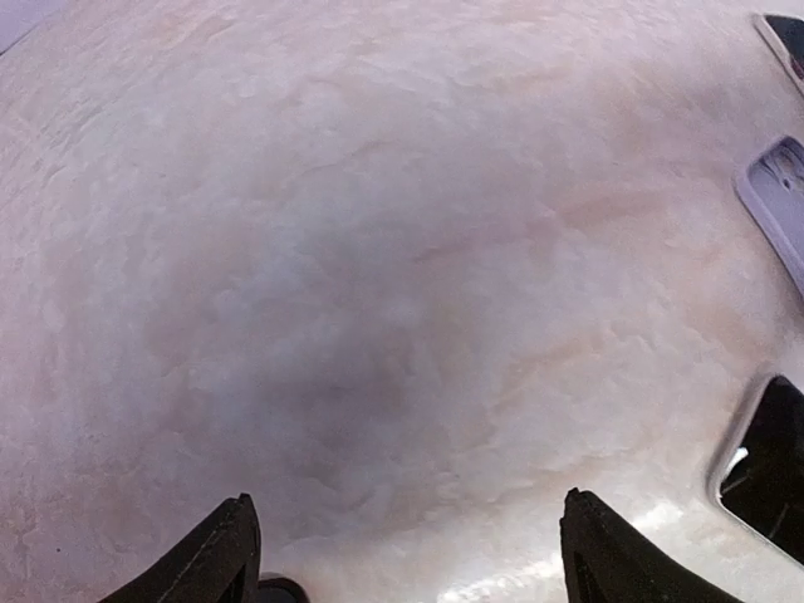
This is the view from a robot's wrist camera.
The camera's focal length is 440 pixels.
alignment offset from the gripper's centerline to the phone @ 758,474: 0.166 meters right and 0.052 meters down.
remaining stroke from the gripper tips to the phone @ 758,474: 0.037 meters.
